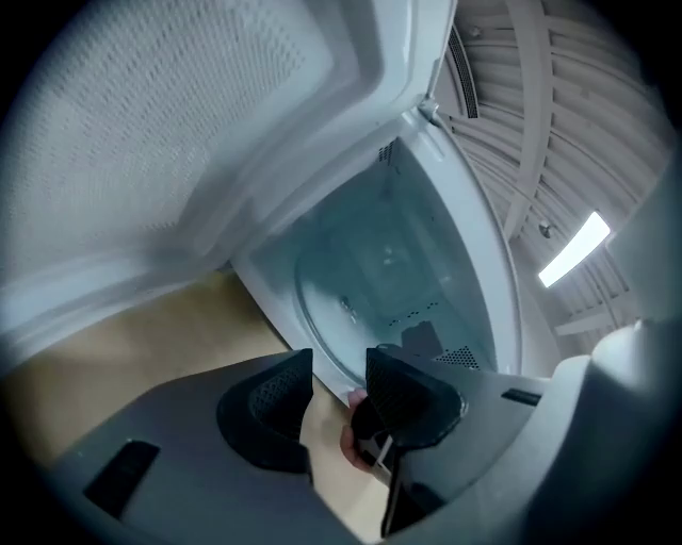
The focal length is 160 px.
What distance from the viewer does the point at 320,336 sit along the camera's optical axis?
0.698 feet

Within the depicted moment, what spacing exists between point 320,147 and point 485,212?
0.121m

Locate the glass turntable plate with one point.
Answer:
(368, 282)

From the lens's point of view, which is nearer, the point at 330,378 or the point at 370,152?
the point at 370,152

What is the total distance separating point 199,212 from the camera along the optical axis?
7.4cm

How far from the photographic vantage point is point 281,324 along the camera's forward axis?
6.49 inches

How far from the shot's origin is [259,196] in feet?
0.312

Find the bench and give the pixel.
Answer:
[129,342]

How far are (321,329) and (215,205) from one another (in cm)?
19.8

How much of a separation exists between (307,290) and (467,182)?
231mm

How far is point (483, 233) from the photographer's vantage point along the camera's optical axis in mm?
95

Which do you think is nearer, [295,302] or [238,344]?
[238,344]

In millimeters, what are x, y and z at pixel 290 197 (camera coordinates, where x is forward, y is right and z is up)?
(112, -38, 56)

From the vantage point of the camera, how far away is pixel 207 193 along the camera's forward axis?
6.8 centimetres

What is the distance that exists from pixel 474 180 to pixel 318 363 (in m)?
0.228

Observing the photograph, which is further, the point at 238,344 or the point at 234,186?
the point at 238,344

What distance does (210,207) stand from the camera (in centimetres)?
7.7

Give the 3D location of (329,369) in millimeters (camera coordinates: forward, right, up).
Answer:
(179, -14, -120)

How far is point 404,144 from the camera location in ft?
0.301
